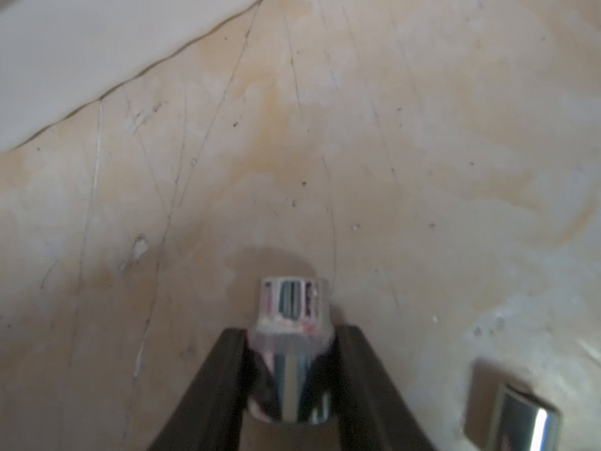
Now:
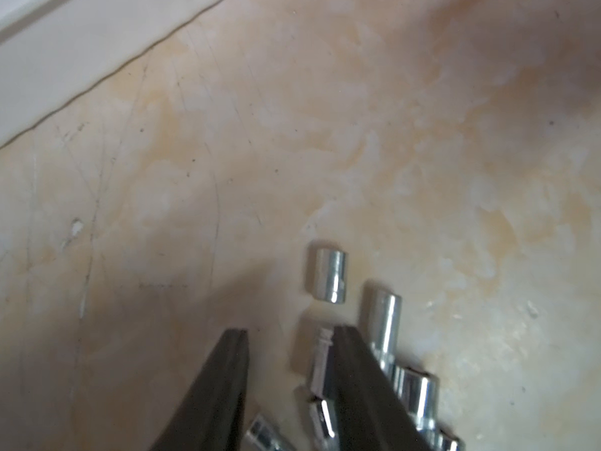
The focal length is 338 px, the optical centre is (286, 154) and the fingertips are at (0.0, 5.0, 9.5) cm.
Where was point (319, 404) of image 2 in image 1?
out of view
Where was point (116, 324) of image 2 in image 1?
[178, 400]
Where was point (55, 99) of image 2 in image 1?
[127, 69]
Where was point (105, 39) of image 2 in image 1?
out of view
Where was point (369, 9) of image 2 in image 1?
out of view
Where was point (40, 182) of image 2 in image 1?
[102, 176]
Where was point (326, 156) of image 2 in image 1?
[522, 218]
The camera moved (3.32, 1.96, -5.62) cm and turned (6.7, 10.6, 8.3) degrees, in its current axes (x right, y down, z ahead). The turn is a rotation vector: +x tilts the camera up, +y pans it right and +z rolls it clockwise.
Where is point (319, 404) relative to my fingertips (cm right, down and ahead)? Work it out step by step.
In image 1: out of view, so can't triangulate
Estimated depth ~ 12.4 cm
Right of the camera ~ 1.2 cm
Down from the camera ~ 8.6 cm
From the fingertips = (right, down, depth) - fingertips = (1.2, 8.6, 12.4) - (0.0, 5.0, 9.5) = (1.2, 3.6, 2.9) cm
Between the fingers? no
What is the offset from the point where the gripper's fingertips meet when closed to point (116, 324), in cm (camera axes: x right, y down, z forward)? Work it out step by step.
In image 1: (178, 400)
Lens distortion: small
Corrected for the turn = (178, 400) rotated by (-6.7, -10.6, -8.3) degrees = (136, 510)
Shift in y = 510 - 324 = 186 px
Pixels from centre = 510 - 154 = 356 px
Depth = (focal length * move down - pixels from centre * move ahead) / shift = (338 * 1.96 - 356 * (-5.62)) / 186 = (662.48 - (-2000.72)) / 186 = 2663.2 / 186 = 14.3 cm
Right of the camera ~ -7.2 cm
Down from the camera ~ 6.8 cm
From the fingertips = (right, down, depth) - fingertips = (-7.2, 6.8, 14.3) - (0.0, 5.0, 9.5) = (-7.2, 1.8, 4.8) cm
Between the fingers? no
